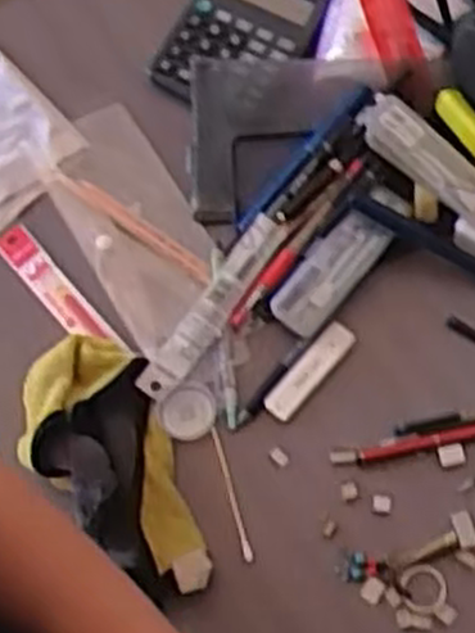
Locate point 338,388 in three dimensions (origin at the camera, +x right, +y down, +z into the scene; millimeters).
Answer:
(70, 50, 704)

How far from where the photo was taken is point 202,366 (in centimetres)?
71.4

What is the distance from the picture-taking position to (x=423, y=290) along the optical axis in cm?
72.7

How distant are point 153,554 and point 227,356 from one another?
0.497ft

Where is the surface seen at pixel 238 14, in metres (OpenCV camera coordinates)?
(0.001, -0.236, 0.818)

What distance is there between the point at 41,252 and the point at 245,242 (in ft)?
0.501

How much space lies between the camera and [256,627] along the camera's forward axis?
651mm

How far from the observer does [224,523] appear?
2.221ft

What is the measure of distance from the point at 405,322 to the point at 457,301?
0.044m

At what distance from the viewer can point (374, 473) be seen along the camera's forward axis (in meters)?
0.680

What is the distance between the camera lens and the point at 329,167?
0.739m

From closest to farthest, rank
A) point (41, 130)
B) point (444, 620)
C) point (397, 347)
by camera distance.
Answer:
point (444, 620), point (397, 347), point (41, 130)

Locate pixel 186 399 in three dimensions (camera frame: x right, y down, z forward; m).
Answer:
(-0.035, 0.058, 0.711)

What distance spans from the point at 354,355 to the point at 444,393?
68 millimetres

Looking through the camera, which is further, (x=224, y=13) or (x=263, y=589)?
(x=224, y=13)

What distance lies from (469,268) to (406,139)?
104 millimetres

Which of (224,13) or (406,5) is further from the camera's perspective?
(224,13)

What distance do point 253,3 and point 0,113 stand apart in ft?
0.707

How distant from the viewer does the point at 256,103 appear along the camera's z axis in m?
0.795

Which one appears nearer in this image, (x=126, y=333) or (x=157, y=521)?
(x=157, y=521)

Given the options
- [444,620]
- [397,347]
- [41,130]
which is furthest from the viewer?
[41,130]

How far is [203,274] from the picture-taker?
74.4 cm

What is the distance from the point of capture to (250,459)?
69.5 centimetres
